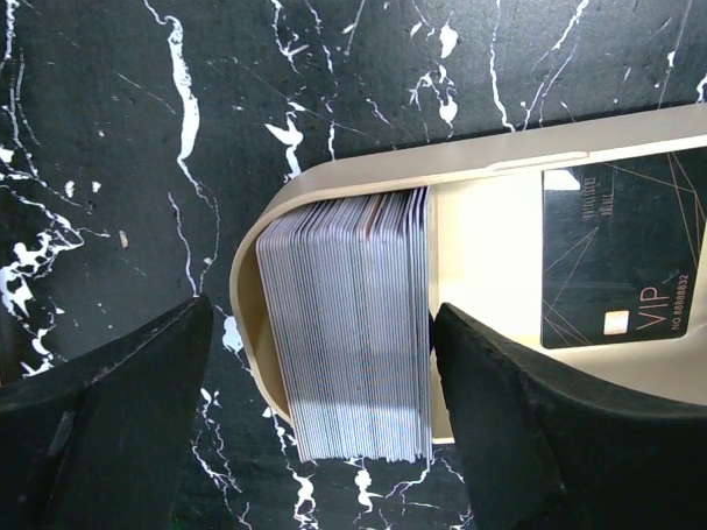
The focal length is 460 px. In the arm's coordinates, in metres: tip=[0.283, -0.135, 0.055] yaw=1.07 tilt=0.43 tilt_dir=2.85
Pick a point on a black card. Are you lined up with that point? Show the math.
Black card: pixel (622, 220)
Going straight down, the gripper lands at: (320, 311)
Offset right in the image ≈ 0.106 m
Offset up in the image ≈ 0.021 m
Image right, in the arm's axes = (cos(yaw), sin(yaw)) = (cos(1.07), sin(1.07)) = (0.480, 0.877)
Image up, in the arm's axes = (-sin(yaw), cos(yaw)) = (-0.877, 0.480)
Move = offset right * image right + offset up * image up = 0.106 * (0.480, 0.877) + 0.021 * (-0.877, 0.480) = (0.032, 0.103) m
New position = tip + move = (0.283, -0.135) + (0.032, 0.103) = (0.315, -0.032) m
Length of the move = sqrt(0.032^2 + 0.103^2) = 0.108 m
Lined up (within 0.02 m)? 0.108 >= 0.02, so no
